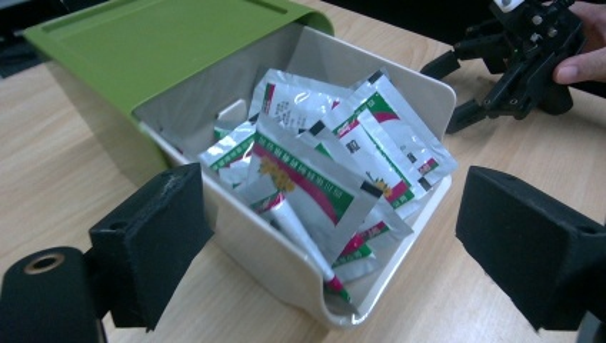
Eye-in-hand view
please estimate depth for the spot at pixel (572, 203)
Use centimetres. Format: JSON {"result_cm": 25.9}
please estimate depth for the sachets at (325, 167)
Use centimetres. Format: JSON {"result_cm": 14.6}
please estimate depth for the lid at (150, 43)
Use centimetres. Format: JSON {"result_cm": 18.8}
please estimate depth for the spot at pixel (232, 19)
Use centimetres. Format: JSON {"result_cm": 20.6}
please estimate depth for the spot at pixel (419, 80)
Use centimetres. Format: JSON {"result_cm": 18.4}
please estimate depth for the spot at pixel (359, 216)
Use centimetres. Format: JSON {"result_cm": 14.6}
